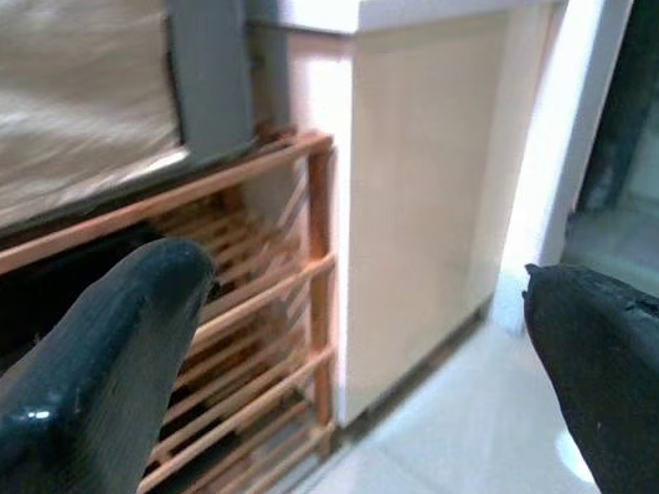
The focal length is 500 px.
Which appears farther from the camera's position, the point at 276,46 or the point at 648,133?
the point at 648,133

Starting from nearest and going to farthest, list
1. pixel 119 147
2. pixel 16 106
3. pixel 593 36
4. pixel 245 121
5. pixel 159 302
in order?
1. pixel 159 302
2. pixel 16 106
3. pixel 119 147
4. pixel 245 121
5. pixel 593 36

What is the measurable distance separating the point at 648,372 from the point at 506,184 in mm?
891

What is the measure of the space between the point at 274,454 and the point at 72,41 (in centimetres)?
69.7

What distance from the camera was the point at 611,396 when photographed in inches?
3.05

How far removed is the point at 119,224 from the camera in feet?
1.536

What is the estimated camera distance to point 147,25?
1.387ft

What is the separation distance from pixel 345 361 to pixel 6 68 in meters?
0.600

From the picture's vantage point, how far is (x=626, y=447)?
7.4 centimetres

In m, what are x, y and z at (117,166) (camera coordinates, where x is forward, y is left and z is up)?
(0.453, 0.193, 0.073)

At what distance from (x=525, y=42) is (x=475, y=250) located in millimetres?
358

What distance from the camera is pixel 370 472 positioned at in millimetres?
877

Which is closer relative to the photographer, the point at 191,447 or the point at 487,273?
the point at 191,447

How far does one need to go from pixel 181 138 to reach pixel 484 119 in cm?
49.9

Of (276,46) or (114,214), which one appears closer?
(114,214)

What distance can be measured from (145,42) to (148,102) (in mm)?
52

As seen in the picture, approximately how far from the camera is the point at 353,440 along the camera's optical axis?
0.923 m

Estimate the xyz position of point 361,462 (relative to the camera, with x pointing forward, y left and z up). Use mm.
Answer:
(891, -56, -377)

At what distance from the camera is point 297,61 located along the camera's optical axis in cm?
61.9

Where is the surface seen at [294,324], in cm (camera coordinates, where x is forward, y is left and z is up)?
(77.8, 5.4, -12.0)

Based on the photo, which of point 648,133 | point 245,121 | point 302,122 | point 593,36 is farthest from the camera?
point 648,133

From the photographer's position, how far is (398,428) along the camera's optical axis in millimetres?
941

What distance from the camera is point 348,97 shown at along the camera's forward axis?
58.9 centimetres
